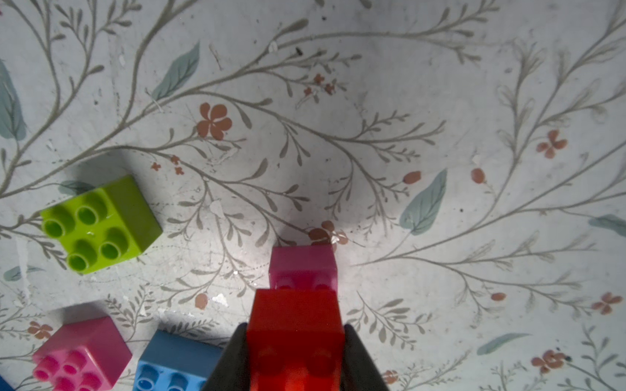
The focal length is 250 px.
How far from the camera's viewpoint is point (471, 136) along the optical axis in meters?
0.12

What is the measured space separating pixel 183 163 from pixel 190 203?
0.062 ft

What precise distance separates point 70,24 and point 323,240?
0.454 feet

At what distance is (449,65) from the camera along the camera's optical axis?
0.350ft

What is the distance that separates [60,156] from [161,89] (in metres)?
0.06

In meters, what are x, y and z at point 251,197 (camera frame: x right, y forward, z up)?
(-0.031, 0.121, -0.001)

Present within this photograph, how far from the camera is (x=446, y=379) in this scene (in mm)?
167

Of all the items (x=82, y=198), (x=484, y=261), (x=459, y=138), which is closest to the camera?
(x=82, y=198)

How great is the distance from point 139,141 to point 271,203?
2.60 inches

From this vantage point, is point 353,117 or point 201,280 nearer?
point 353,117

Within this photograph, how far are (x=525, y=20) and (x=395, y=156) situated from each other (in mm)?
68

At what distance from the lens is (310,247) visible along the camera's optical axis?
0.13 m

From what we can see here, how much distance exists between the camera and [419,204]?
0.415ft

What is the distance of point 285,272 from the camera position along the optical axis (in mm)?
109

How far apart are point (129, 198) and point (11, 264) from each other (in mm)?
90

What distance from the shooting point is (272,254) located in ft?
0.40

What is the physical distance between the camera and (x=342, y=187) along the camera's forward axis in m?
0.12

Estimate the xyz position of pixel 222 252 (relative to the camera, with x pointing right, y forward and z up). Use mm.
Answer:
(-49, 129, -28)

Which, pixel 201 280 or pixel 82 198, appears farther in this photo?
pixel 201 280

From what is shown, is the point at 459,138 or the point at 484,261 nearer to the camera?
the point at 459,138

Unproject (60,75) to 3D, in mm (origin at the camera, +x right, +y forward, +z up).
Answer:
(-107, 99, 47)

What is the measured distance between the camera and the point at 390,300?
0.14 metres

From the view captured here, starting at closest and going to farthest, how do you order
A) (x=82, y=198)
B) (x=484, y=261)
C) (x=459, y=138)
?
(x=82, y=198) → (x=459, y=138) → (x=484, y=261)
